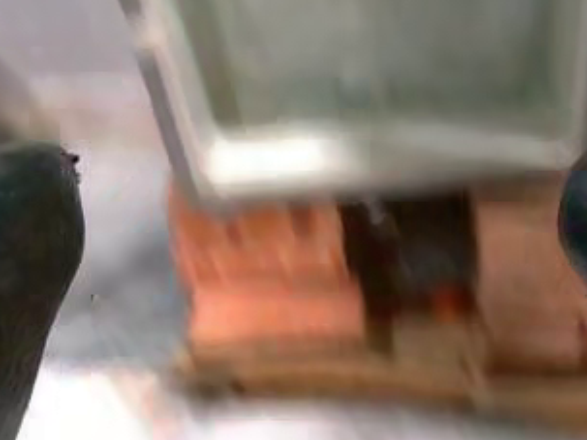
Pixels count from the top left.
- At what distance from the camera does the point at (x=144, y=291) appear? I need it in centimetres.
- 109.6 centimetres
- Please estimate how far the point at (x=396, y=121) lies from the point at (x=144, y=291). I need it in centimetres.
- 43.2 centimetres
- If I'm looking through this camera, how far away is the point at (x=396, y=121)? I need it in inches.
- 35.5 inches
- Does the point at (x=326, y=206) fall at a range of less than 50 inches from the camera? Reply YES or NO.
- YES
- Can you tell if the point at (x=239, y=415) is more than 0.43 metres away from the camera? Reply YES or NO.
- YES
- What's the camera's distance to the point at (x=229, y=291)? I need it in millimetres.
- 989 millimetres
